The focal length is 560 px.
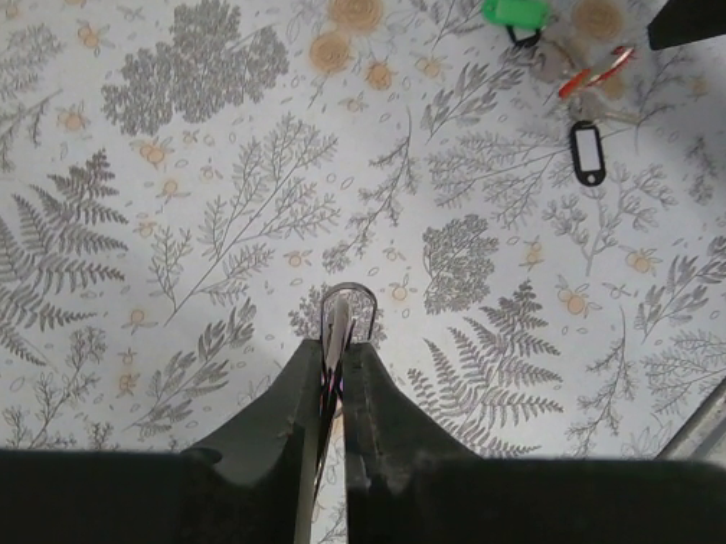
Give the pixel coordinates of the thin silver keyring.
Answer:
[349,308]

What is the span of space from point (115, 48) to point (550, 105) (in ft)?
1.017

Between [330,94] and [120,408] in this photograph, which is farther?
[330,94]

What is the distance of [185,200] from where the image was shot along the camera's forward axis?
369 mm

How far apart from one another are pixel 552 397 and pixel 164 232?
0.279 metres

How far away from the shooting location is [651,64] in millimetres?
426

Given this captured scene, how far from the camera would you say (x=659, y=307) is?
1.292 feet

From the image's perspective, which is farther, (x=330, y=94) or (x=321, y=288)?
(x=330, y=94)

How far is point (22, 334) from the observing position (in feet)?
1.122

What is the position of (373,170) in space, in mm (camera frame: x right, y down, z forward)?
(7, -70, 388)

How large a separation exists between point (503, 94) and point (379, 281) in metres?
0.165

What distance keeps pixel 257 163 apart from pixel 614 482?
367mm

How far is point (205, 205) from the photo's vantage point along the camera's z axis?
37.0 cm

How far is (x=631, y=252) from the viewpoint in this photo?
398 millimetres

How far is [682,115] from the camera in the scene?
421 millimetres

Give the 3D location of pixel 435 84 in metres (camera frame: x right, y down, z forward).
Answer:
(0.052, -0.134, 0.404)

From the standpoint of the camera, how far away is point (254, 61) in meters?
0.391
